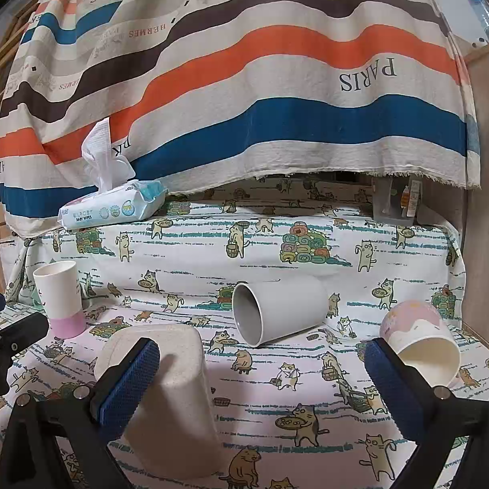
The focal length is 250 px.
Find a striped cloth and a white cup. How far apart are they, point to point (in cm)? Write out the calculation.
Striped cloth: pixel (212, 92), depth ≈ 32.6 cm
White cup: pixel (270, 311), depth ≈ 27.7 cm
Offset across the image ≈ 35.2 cm
Depth offset = 32.6 − 27.7 = 4.9 cm
Straight-line distance = √(offset across the image² + depth offset²) = √(35.2² + 4.9²) = 35.5 cm
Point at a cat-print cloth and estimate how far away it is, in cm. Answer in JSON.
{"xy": [310, 438], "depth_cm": 16.7}
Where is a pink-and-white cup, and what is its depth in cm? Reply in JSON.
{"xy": [56, 280], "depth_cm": 25.1}
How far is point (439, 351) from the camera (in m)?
0.194
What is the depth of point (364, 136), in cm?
32.2
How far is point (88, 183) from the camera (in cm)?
43.0
